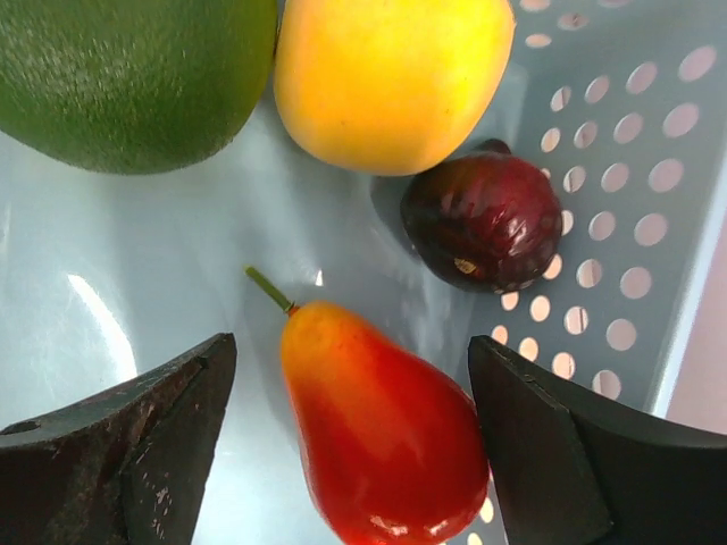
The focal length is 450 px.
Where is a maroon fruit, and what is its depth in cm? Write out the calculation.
Location: (483, 221)
Endpoints: (420, 257), (553, 190)
Apparent span = √((553 − 420)² + (257 − 190)²) = 149 px
Actual span ≈ 4.5 cm
Depth = focal length × actual span ÷ apparent span = 450 × 4.5 ÷ 149 = 13.6 cm
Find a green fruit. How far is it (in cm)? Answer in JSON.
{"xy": [136, 78], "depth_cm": 9.1}
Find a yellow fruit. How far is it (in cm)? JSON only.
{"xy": [393, 74], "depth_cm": 10.1}
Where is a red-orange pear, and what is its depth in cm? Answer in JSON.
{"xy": [385, 433], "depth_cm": 10.8}
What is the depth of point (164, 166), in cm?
11.2
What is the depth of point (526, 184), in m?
0.126
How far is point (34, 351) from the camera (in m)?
0.137
